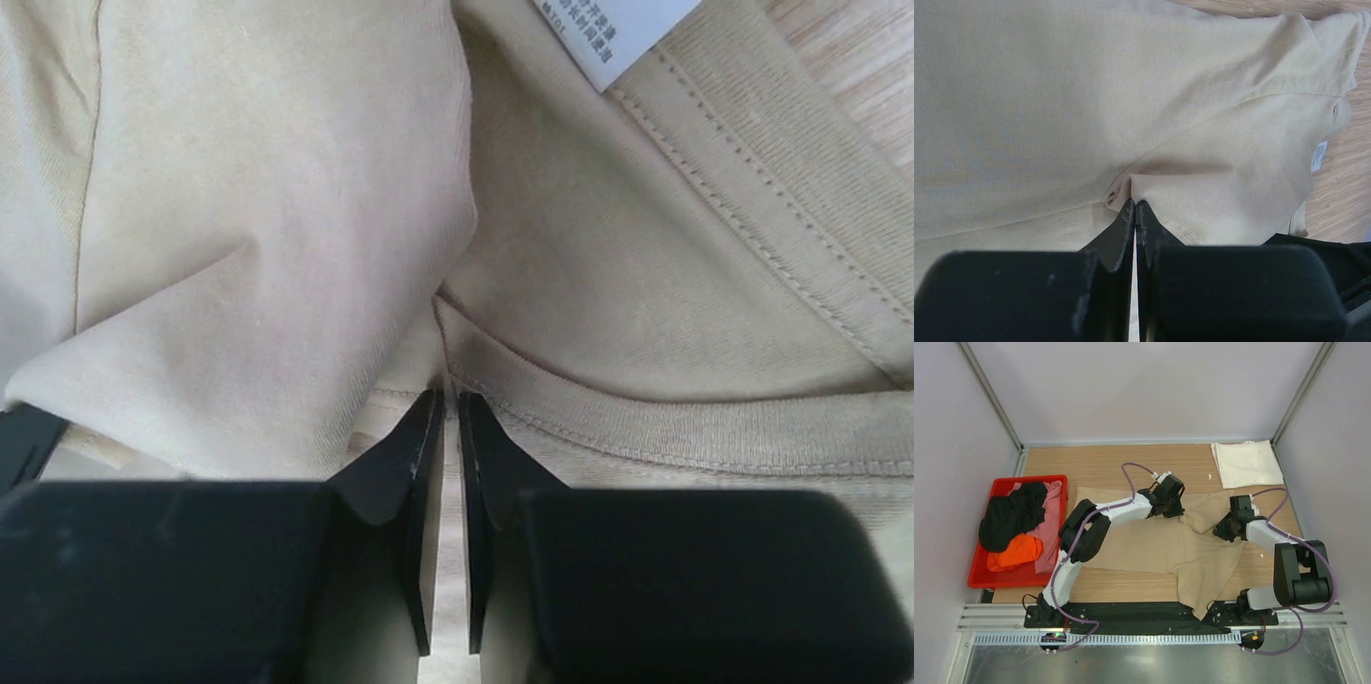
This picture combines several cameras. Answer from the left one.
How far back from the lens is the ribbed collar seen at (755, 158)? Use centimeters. Estimated at 9.8 cm.
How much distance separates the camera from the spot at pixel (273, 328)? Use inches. Its depth is about 6.0 in.
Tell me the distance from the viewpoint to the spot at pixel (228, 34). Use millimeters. Close to 121 mm.
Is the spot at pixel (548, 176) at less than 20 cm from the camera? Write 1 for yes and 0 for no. 1
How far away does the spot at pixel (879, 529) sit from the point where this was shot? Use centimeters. 11.4 cm, roughly.
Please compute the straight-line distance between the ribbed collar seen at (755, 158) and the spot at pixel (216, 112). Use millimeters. I'd say 120 mm.
